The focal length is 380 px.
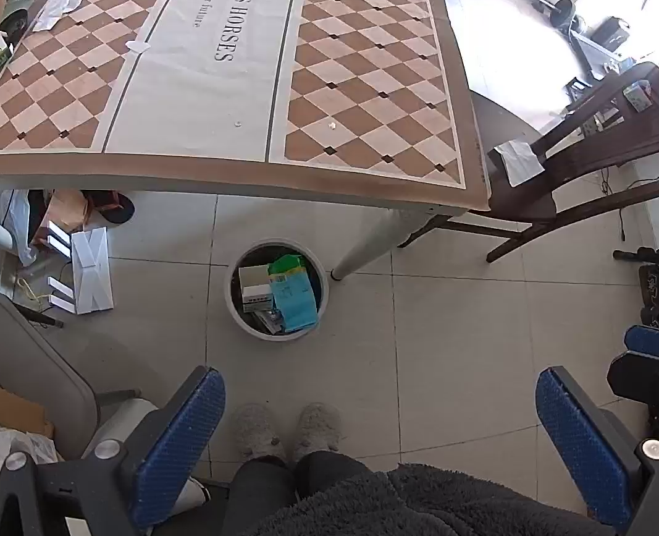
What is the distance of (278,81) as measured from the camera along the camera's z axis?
0.507 meters

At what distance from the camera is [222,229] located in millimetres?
1193

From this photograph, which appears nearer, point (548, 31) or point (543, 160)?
point (543, 160)

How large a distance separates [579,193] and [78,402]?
2212 millimetres

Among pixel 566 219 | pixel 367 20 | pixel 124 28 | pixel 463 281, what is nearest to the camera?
pixel 124 28

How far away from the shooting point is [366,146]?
0.512 meters

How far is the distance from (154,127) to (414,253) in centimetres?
104.1

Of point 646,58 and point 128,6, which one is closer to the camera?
point 128,6

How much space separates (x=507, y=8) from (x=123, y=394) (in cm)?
317.1

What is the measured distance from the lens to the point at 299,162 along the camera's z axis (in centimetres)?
48.1

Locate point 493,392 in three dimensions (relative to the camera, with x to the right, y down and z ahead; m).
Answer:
(0.591, 0.465, 1.247)

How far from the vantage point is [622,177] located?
184.3cm

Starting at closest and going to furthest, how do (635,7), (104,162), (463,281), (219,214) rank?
1. (104,162)
2. (219,214)
3. (463,281)
4. (635,7)

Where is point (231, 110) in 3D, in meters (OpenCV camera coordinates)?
(-0.139, -0.213, 0.478)

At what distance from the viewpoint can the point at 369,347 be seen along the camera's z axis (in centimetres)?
119.7

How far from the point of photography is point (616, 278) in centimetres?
157.9

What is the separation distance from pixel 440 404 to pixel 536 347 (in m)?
0.503

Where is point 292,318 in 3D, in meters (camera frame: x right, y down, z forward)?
(-0.089, 0.118, 0.893)

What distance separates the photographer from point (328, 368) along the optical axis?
1151mm

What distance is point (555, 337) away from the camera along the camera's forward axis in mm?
1379

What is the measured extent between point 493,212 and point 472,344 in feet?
1.775

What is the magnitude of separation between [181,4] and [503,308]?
55.44 inches

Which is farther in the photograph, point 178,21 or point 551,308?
point 551,308
